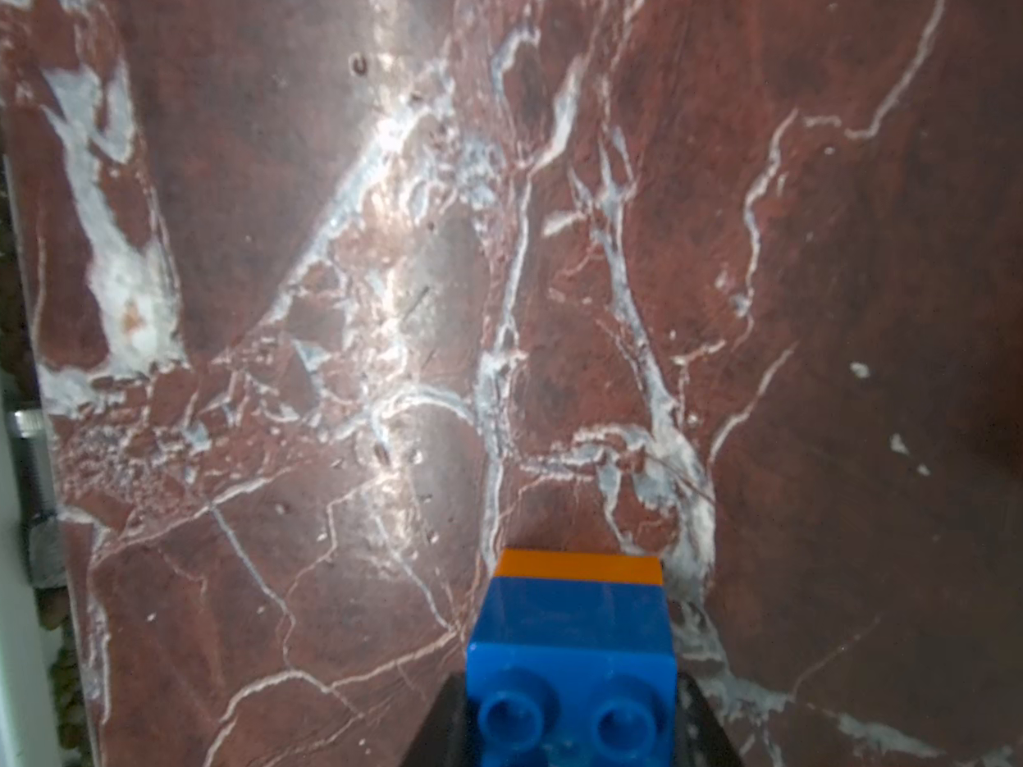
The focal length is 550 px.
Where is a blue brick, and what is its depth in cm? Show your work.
Pixel: (570, 672)
Opposite edges: (472, 711), (672, 722)
Apparent size = √((672 − 472)² + (722 − 711)²) = 200 px
Real size ≈ 3.0 cm
Depth = focal length × real size / apparent size = 550 × 3.0 / 200 = 8.2 cm
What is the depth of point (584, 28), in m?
0.092
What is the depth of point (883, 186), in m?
0.093
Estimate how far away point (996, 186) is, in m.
0.092
